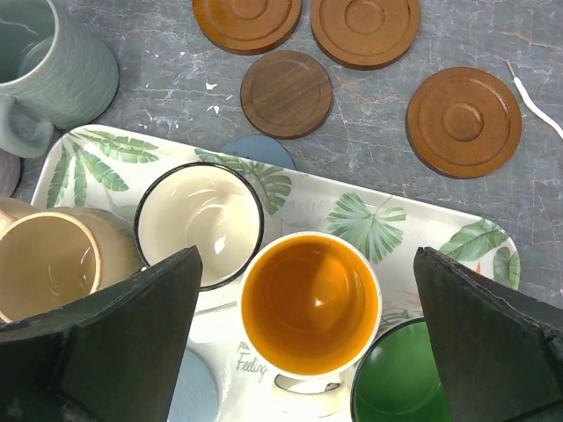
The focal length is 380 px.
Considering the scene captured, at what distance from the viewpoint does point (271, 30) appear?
377 mm

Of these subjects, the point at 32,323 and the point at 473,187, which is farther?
the point at 473,187

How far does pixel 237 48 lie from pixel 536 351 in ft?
1.232

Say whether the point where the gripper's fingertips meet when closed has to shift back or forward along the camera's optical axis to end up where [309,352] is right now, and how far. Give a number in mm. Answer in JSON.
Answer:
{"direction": "forward", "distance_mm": 117}

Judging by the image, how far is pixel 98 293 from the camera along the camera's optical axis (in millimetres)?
102

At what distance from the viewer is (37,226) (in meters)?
0.291

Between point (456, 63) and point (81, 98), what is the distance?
1.173 ft

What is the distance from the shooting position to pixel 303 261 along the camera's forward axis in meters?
0.340

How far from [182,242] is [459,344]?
237mm

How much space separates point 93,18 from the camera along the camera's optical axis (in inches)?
15.96

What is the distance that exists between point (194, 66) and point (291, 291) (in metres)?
0.243

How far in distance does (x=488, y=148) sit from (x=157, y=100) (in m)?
0.325

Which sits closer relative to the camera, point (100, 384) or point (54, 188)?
point (100, 384)

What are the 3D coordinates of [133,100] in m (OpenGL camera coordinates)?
(-0.147, 0.110, -0.391)

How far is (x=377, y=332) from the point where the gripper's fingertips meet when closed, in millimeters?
116

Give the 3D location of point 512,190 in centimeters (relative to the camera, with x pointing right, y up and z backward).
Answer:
(22.2, 2.0, -34.7)

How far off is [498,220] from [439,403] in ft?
0.569

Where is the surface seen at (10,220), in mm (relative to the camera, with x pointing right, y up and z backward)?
(-200, -7, -296)

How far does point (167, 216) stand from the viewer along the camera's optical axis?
0.935 feet

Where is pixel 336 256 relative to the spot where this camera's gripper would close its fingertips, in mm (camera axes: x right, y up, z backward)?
(38, -22, -180)

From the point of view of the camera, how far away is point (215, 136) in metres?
0.379

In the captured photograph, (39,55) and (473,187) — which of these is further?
(39,55)

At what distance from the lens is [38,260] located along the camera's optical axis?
311mm

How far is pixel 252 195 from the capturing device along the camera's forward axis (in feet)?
0.868

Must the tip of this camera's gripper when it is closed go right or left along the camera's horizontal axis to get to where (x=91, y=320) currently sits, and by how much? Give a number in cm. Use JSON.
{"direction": "left", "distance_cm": 4.9}

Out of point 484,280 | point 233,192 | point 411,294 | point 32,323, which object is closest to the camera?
point 32,323

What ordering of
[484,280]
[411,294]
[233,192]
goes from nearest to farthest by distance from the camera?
[484,280], [233,192], [411,294]
